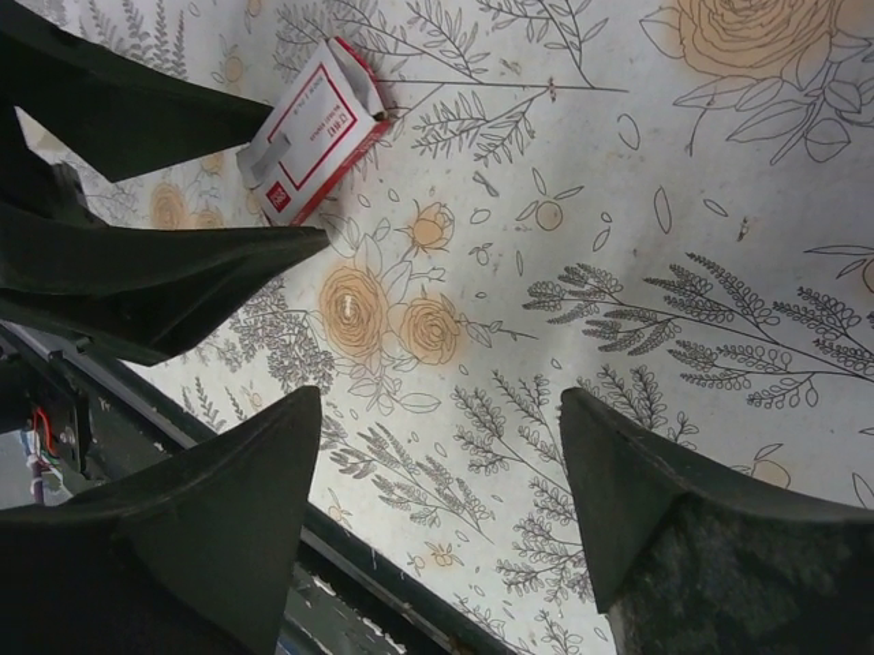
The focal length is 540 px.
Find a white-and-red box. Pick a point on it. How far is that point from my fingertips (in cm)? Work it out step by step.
Where the fingertips would meet: at (439, 400), depth ≈ 14.9 cm
White-and-red box: at (329, 116), depth ≈ 19.9 cm
Ahead = object depth - fingertip depth = 19.9 - 14.9 = 5.0 cm
Right of the fingertips ≈ -4.1 cm
Down from the fingertips ≈ -10.0 cm
Straight-line distance = sqrt(ahead^2 + right^2 + down^2) = sqrt(5.0^2 + (-4.1)^2 + (-10.0)^2) = 11.9 cm
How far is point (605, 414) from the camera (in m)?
0.117
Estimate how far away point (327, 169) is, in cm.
20.5
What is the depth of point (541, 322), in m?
0.179
